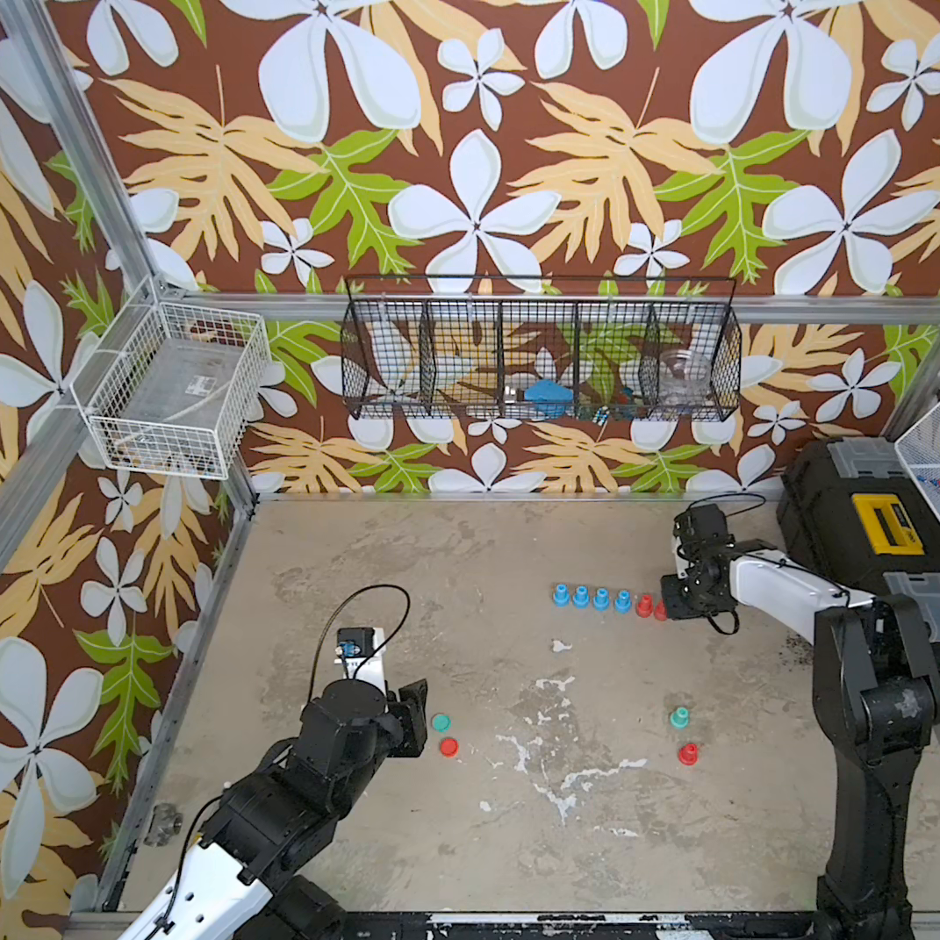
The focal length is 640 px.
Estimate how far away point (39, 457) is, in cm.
69.9
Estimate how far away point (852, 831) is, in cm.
62.3
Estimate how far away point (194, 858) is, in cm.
49.9
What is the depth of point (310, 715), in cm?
53.9
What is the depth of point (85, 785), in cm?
82.7
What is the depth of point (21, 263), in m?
0.708
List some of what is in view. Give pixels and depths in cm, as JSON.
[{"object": "black wire basket back", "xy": [442, 349], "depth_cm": 100.2}, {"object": "blue object in basket", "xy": [548, 397], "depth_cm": 96.4}]
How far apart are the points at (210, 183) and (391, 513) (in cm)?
57.6
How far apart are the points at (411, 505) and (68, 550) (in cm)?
57.5
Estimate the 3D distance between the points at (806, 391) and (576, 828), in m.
0.798
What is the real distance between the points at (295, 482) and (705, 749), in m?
0.891
